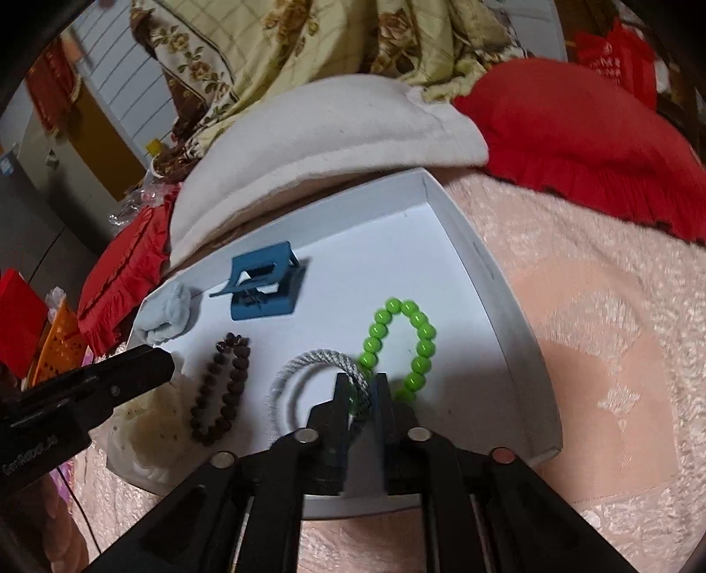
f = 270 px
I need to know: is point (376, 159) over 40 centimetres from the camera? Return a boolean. false
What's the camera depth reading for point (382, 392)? Roughly 10.3 centimetres.
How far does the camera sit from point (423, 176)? It's roughly 19.0 centimetres from the lens.
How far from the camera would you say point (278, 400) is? I'd estimate 15.5 centimetres.
